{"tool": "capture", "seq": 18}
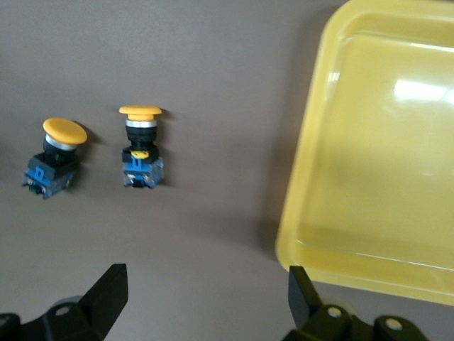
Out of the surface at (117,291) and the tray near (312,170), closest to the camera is the surface at (117,291).
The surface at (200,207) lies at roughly 31 cm from the camera.
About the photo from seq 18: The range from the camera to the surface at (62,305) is 11 cm.
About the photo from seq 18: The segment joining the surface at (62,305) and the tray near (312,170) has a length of 23 cm.
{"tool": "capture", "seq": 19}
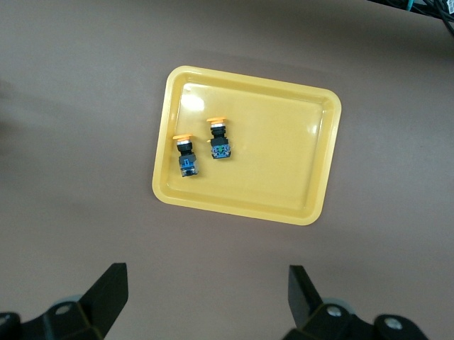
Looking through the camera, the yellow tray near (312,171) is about 55 cm away.
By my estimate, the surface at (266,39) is 53 cm from the camera.
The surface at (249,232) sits 57 cm from the camera.
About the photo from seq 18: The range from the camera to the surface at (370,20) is 23 cm.
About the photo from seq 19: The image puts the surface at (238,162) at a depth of 55 cm.
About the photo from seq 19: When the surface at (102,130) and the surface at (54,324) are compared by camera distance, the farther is the surface at (102,130).
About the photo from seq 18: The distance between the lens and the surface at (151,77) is 27 cm.
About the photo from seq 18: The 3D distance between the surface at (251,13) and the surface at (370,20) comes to 10 cm.
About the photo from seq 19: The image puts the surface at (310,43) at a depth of 53 cm.
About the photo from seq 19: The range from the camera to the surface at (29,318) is 59 cm.
